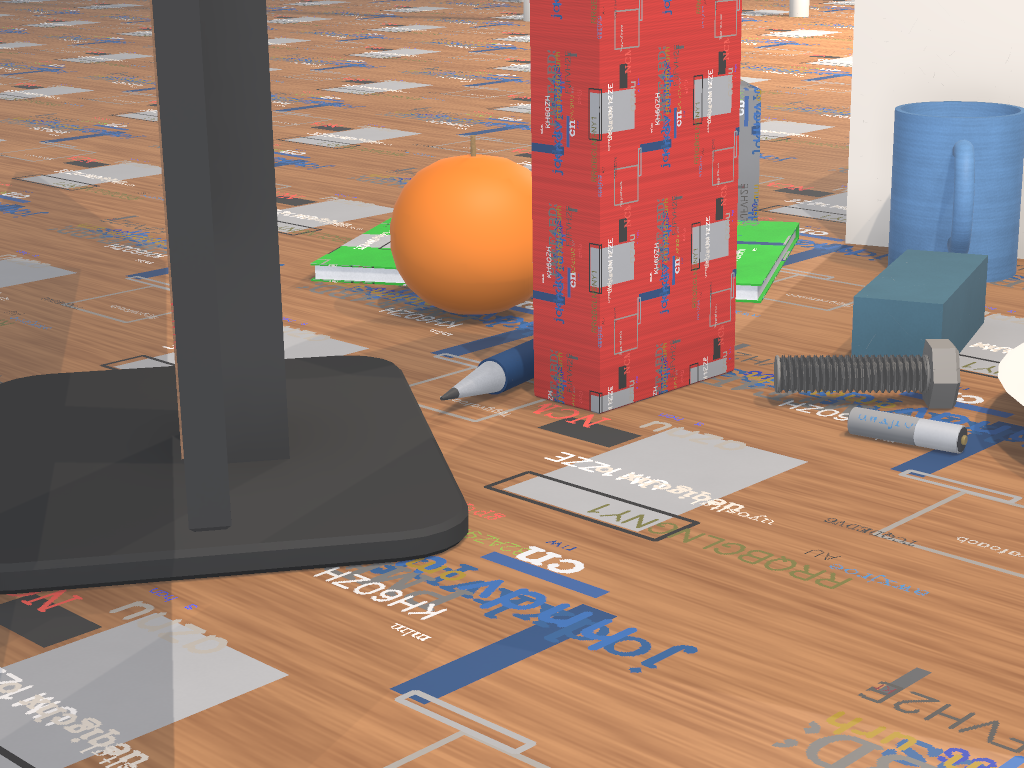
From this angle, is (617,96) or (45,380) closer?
(617,96)

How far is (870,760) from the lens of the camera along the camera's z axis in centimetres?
43.3

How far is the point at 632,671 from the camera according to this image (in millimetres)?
482

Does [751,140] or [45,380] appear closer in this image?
[45,380]

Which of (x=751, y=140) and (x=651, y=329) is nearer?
(x=651, y=329)

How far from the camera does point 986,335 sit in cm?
81.8

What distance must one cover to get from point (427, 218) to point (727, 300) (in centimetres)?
15.8

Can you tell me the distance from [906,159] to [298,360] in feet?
1.16

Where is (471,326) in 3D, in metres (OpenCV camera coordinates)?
(-0.019, -0.027, 0.848)

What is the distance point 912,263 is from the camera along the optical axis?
0.82 m

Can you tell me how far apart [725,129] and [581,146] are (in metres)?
0.08

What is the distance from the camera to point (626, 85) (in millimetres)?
683

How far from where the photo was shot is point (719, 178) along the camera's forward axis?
734 millimetres

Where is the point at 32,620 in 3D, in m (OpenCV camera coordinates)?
(-0.141, 0.069, 0.521)

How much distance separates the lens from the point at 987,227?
0.91 metres

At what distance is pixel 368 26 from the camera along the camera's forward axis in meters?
2.48

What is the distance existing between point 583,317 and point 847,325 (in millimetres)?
188
